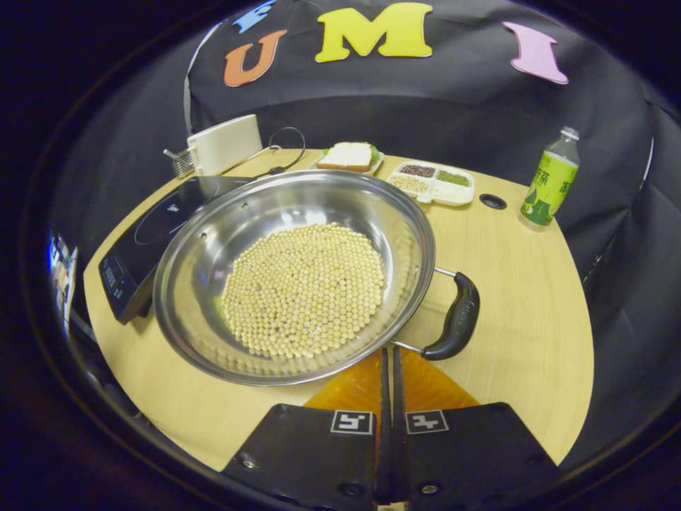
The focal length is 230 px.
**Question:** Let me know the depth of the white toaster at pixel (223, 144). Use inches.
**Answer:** about 20.1 inches

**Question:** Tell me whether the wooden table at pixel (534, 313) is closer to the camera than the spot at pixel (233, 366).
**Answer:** no

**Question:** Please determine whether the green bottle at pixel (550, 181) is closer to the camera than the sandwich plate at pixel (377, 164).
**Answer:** yes

